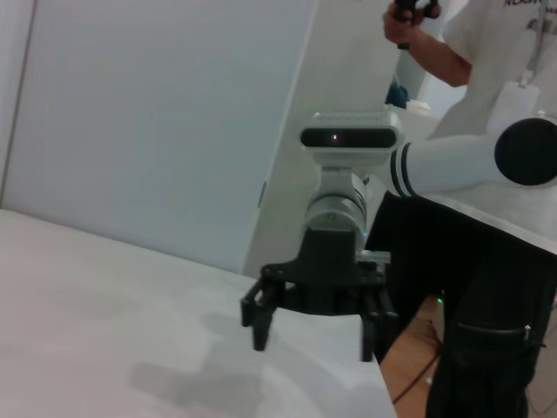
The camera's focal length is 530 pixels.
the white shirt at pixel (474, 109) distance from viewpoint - 104.1 centimeters
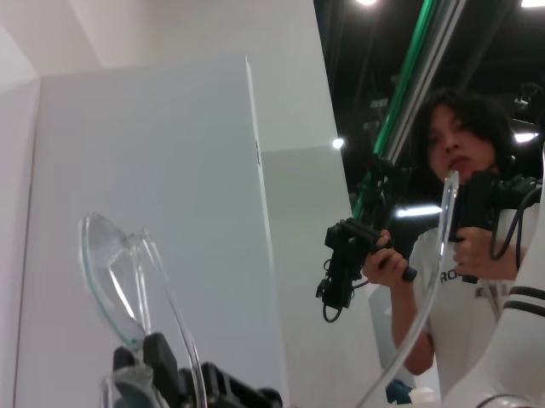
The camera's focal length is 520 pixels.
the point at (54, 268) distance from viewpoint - 81.0 centimeters
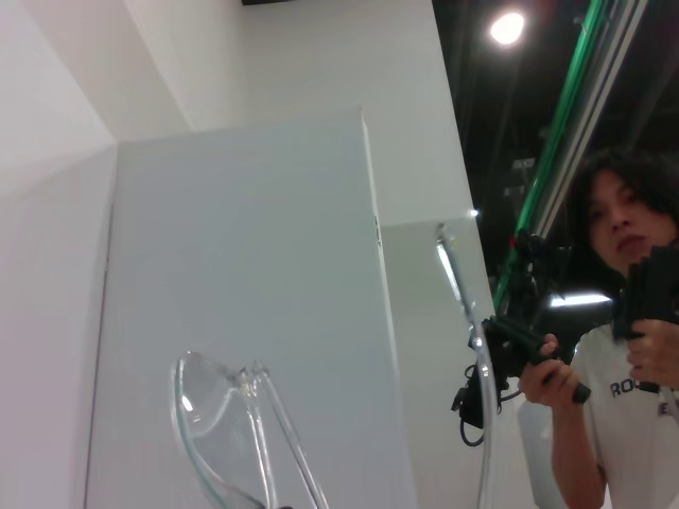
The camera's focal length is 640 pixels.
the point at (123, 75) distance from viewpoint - 108.6 centimeters
